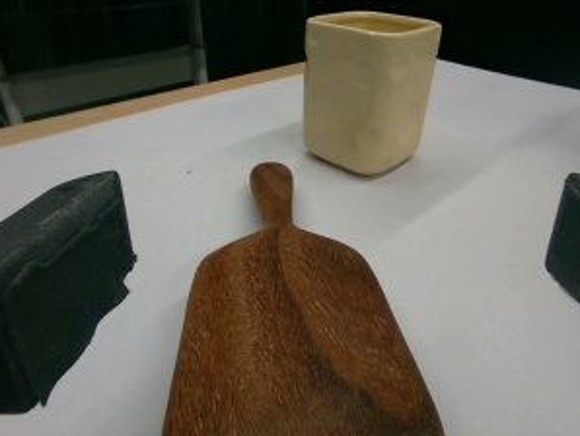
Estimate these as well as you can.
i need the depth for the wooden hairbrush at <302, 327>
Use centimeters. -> ~14.4 centimeters
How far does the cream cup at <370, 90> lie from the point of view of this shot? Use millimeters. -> ~292 millimeters
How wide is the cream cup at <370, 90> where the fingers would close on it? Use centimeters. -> ~9.7 centimeters
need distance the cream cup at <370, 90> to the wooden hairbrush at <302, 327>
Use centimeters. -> ~19.6 centimeters
